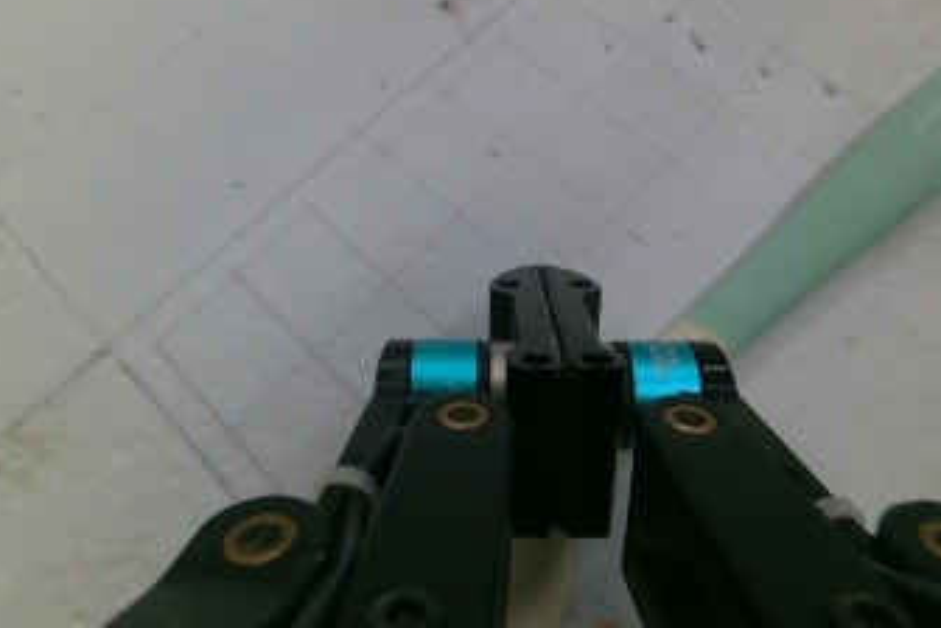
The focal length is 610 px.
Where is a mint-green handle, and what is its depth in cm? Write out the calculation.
Location: (933, 133)
Endpoints: (837, 157), (894, 223)
Span in pixels = √((894 − 837)² + (223 − 157)²) = 87 px
Real span ≈ 1.7 cm
Depth = focal length × real span ÷ span in pixels = 610 × 1.7 ÷ 87 = 11.9 cm
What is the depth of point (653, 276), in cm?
11.9
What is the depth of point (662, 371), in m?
0.078
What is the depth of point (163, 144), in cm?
13.5
